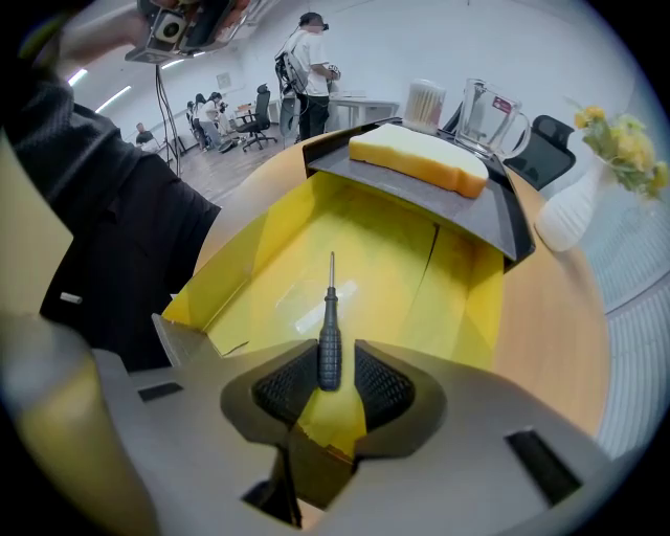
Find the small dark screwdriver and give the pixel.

(329, 336)

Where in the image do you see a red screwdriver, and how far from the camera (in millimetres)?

not in frame

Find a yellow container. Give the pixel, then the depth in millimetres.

(366, 235), 165 mm

